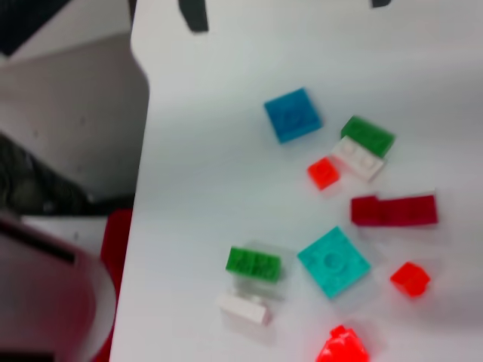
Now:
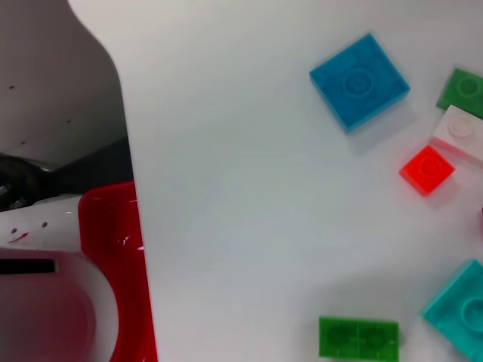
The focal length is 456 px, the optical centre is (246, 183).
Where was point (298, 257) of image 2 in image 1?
[232, 214]
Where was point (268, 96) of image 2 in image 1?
[238, 116]
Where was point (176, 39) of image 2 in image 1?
[191, 75]
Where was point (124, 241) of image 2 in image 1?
hidden
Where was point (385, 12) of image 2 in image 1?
[320, 78]
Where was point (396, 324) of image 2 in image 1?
[279, 258]
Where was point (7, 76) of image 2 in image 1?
[80, 108]
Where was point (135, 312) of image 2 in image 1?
hidden
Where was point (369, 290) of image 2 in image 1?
[271, 241]
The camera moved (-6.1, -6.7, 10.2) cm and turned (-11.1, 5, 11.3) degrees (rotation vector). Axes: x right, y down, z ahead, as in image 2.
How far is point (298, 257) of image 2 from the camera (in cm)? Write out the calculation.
Match in image 1: (232, 214)
Lens distortion: small
With the camera's turn undone = (232, 214) rotated by (11.1, -5, -11.3) degrees = (190, 132)
Shift in y = 132 - 257 = -125 px
Pixels from centre = 132 - 183 = -51 px
Depth = (focal length × move down - pixels from centre × move ahead) / shift = (456 × (-6.7) - (-51) × 10.2) / (-125) = (-3055.2 - (-520.2)) / (-125) = -2535 / (-125) = 20.3 cm
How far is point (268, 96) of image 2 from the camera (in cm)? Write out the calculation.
Match in image 1: (238, 116)
Lens distortion: small
With the camera's turn undone = (238, 116) rotated by (11.1, -5, -11.3) degrees = (174, 29)
Shift in x = 174 - 268 = -94 px
Pixels from centre = 174 - 246 = -72 px
Depth = (focal length × move right - pixels from centre × move ahead) / shift = (456 × (-6.1) - (-72) × 10.2) / (-94) = (-2781.6 - (-734.4)) / (-94) = -2047.2 / (-94) = 21.8 cm
